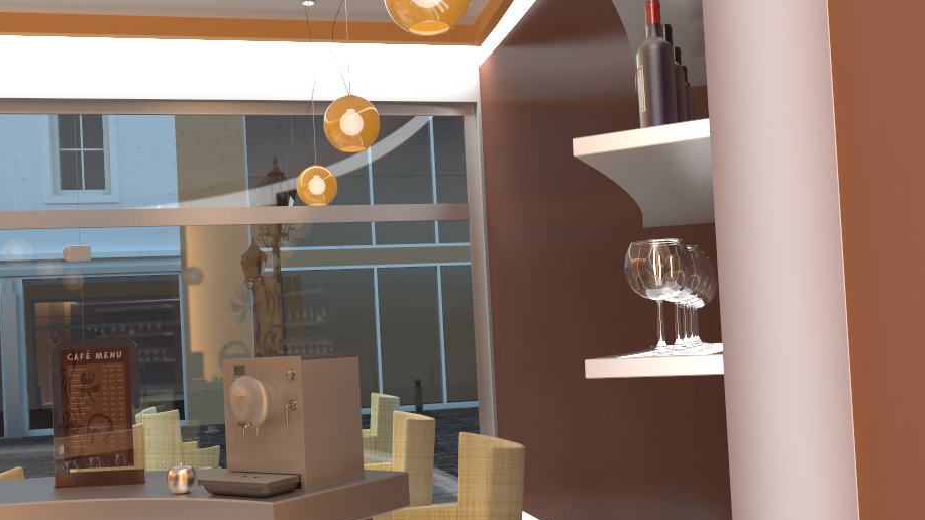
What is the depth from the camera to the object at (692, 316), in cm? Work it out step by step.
Edge pixels: (706, 279), (687, 349)
Physical size across the line of sight ~ 18.9 cm
Apparent size = sqrt((706 - 687)**2 + (349 - 279)**2) = 73 px
Focal length ~ 900 px
Distance = focal length * physical size / apparent size = 900 * 18.9 / 73 = 233.0 cm
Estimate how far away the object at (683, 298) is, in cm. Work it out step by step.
Edge pixels: (692, 245), (679, 351)
Physical size across the line of sight ~ 22.4 cm
Apparent size = sqrt((692 - 679)**2 + (351 - 245)**2) = 107 px
Distance = focal length * physical size / apparent size = 900 * 22.4 / 107 = 188.4 cm
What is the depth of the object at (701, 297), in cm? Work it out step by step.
Edge pixels: (698, 246), (698, 349)
Physical size across the line of sight ~ 25.2 cm
Apparent size = 349 - 246 = 103 px
Distance = focal length * physical size / apparent size = 900 * 25.2 / 103 = 220.2 cm
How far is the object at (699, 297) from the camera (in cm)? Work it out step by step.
Edge pixels: (702, 251), (685, 349)
Physical size across the line of sight ~ 22.8 cm
Apparent size = sqrt((702 - 685)**2 + (349 - 251)**2) = 99 px
Distance = focal length * physical size / apparent size = 900 * 22.8 / 99 = 207.3 cm
